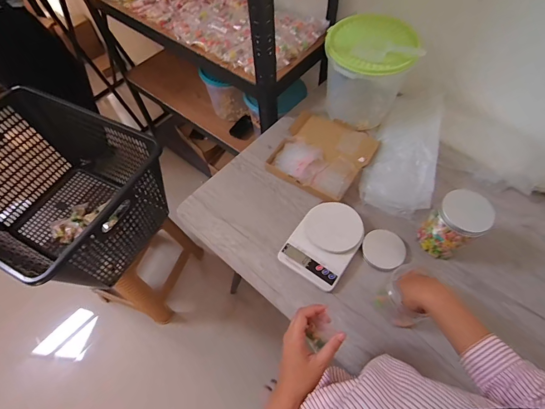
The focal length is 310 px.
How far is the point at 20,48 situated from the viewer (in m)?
1.19

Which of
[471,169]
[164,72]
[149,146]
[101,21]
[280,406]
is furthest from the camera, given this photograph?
[101,21]

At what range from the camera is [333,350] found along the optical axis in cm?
40.3

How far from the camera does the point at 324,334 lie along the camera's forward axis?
44.9cm

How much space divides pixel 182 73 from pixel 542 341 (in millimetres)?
1369

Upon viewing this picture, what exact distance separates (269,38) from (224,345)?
1.48 metres

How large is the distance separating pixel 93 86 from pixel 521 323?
2.21 meters

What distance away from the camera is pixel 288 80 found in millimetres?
850

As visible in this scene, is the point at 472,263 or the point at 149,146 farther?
the point at 149,146

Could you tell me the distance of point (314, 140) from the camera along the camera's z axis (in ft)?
2.65

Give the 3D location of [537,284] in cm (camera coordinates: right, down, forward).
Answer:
(52.4, 15.8, 61.2)

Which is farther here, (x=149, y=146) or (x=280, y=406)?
(x=149, y=146)

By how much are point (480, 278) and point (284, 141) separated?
0.52 meters

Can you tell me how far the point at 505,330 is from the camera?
0.57 m

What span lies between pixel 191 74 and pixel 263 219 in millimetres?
845

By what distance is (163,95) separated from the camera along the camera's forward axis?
1.39 meters

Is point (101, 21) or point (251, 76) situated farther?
point (101, 21)

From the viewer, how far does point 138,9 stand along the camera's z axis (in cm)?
102.7

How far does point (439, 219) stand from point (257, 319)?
1341 millimetres

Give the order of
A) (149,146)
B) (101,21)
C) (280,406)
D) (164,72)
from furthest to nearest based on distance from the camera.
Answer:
1. (101,21)
2. (164,72)
3. (149,146)
4. (280,406)

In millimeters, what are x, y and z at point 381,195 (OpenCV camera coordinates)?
(254, -22, 717)

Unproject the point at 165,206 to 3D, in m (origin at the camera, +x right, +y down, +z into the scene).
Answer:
(-0.349, 0.008, 1.008)

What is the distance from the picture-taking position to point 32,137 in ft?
3.42
